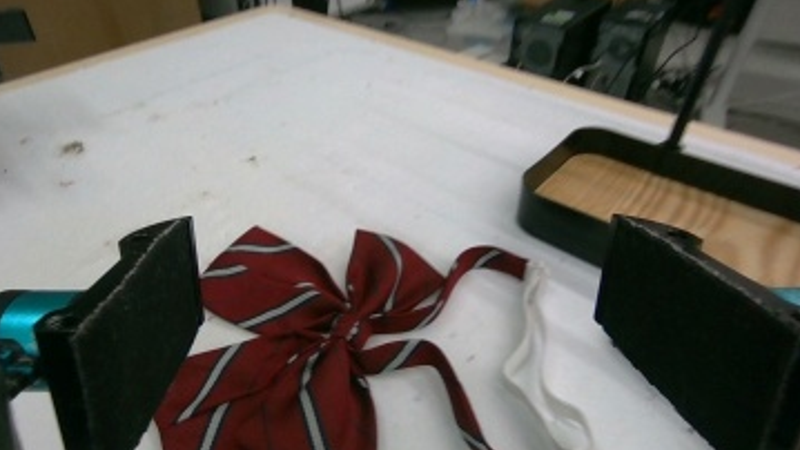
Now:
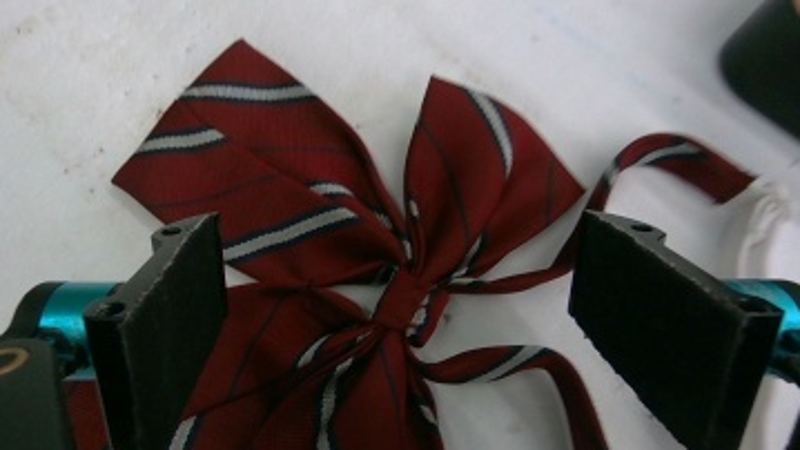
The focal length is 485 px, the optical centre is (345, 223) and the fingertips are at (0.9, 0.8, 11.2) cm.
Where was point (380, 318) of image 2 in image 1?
[333, 333]
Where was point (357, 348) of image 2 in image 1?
[321, 349]
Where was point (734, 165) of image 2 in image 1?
[517, 256]
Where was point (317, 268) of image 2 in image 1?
[299, 322]
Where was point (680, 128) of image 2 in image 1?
[491, 243]
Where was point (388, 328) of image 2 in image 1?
[338, 337]
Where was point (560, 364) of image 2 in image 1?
[434, 349]
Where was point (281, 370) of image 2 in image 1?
[280, 368]
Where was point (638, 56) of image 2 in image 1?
[473, 220]
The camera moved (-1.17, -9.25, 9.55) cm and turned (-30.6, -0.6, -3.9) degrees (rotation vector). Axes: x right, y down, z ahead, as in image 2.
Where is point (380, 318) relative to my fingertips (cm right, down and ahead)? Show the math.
Match in image 1: (333, 333)
Lens distortion: small
With the camera's turn undone = (333, 333) rotated by (30.6, 0.6, 3.9) degrees = (340, 66)
Shift in y = 66 - 318 = -252 px
Pixels from centre = 66 - 223 = -157 px
Depth = (focal length * move down - pixels from centre * move ahead) / shift = (485 * (-9.25) - (-157) * 9.55) / (-252) = (-4486.25 - (-1499.35)) / (-252) = -2986.9 / (-252) = 11.9 cm
Right of the camera = (x - centre x) * depth / focal length = (380 - 345) * 11.9 / 485 = 0.9 cm
Down from the camera = (y - centre y) * depth / focal length = (318 - 223) * 11.9 / 485 = 2.3 cm
From the fingertips = (right, down, depth) - fingertips = (0.9, 2.3, 11.9) - (0.9, 0.8, 11.2) = (0.0, 1.5, 0.7) cm
Would the fingertips close on that exact spot? maybe
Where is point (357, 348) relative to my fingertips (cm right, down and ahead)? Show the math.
Match in image 1: (321, 349)
Lens distortion: small
With the camera's turn undone = (321, 349) rotated by (30.6, 0.6, 3.9) degrees = (327, 82)
Shift in y = 82 - 348 = -266 px
Pixels from centre = 82 - 223 = -141 px
Depth = (focal length * move down - pixels from centre * move ahead) / shift = (485 * (-9.25) - (-141) * 9.55) / (-266) = (-4486.25 - (-1346.55)) / (-266) = -3139.7 / (-266) = 11.8 cm
Right of the camera = (x - centre x) * depth / focal length = (357 - 345) * 11.8 / 485 = 0.3 cm
Down from the camera = (y - centre y) * depth / focal length = (348 - 223) * 11.8 / 485 = 3.0 cm
From the fingertips = (right, down, depth) - fingertips = (0.3, 3.0, 11.8) - (0.9, 0.8, 11.2) = (-0.6, 2.2, 0.6) cm
Would the fingertips close on that exact spot? no
